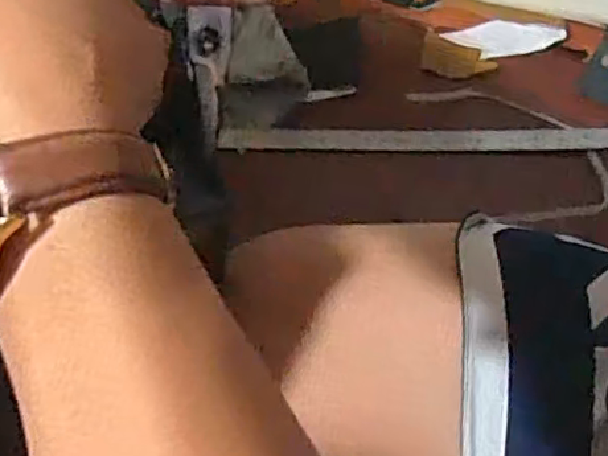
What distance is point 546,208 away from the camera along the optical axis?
2.925ft

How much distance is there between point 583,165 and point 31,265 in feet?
2.608

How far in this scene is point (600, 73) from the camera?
940mm

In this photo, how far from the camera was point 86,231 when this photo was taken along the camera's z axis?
8.29 inches

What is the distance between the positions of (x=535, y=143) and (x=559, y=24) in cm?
18.5

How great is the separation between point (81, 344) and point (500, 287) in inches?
12.85

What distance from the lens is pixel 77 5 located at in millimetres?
245

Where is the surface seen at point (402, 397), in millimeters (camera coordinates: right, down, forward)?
(60, 102, 473)

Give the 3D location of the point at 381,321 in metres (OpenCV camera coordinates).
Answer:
(0.048, 0.056, 0.475)

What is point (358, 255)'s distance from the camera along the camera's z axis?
500 millimetres

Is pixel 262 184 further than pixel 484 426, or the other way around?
pixel 262 184

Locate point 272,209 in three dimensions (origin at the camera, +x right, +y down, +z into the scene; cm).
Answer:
(-3.3, -2.2, 92.9)

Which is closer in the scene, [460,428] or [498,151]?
[460,428]

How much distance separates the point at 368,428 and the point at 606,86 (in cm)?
63.8

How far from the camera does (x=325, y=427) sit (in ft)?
1.571

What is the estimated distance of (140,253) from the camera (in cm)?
21.3

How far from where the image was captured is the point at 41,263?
211 millimetres

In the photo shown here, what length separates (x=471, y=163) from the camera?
36.30 inches

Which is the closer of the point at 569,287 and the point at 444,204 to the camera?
the point at 569,287

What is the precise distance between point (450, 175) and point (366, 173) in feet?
0.329

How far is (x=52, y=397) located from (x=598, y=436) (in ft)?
1.151
